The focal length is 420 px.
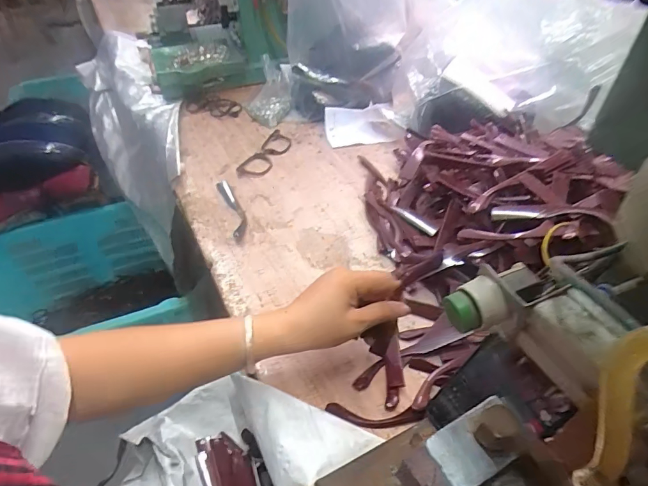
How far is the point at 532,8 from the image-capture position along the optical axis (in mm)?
712

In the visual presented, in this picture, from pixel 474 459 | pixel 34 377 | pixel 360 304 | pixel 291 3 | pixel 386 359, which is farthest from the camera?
pixel 291 3

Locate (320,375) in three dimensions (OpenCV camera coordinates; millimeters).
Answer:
(-4, 145, 451)

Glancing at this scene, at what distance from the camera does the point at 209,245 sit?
0.598m

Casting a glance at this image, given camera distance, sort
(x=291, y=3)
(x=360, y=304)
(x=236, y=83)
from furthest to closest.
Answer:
(x=236, y=83)
(x=291, y=3)
(x=360, y=304)

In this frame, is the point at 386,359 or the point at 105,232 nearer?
the point at 386,359

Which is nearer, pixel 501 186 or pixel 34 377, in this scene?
pixel 34 377

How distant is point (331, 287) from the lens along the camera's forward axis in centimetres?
39.2

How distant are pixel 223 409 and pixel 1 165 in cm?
110.2

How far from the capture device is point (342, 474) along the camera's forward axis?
342 mm

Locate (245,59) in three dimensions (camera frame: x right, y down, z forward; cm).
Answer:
(-17.8, -41.4, 95.7)

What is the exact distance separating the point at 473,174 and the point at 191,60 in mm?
697

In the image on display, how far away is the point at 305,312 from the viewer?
38.9 cm

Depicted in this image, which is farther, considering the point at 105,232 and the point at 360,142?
the point at 105,232

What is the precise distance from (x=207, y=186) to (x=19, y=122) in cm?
100.3

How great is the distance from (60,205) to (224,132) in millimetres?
730

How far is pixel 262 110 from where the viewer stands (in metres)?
0.838

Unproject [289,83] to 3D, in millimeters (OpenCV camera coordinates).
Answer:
(-71, -323, 856)

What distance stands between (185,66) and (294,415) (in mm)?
809

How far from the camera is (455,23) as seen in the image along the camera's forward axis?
72.0cm

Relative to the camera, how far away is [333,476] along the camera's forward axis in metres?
0.341

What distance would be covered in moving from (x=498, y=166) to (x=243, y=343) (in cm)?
39.9

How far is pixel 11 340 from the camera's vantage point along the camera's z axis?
0.948ft
